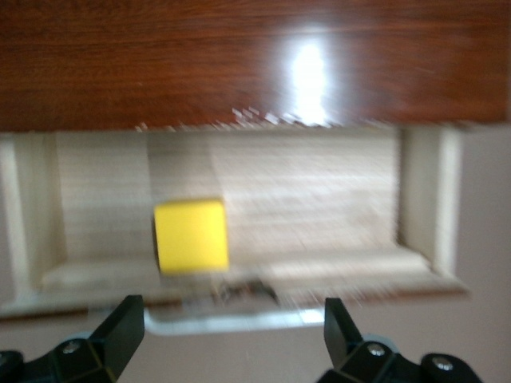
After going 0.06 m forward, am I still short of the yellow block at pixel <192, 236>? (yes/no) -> yes
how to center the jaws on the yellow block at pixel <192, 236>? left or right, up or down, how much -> left by 0.039 m, up by 0.016 m
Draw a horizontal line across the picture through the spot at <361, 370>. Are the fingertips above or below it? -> above
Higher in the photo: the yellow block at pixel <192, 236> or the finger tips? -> the yellow block at pixel <192, 236>
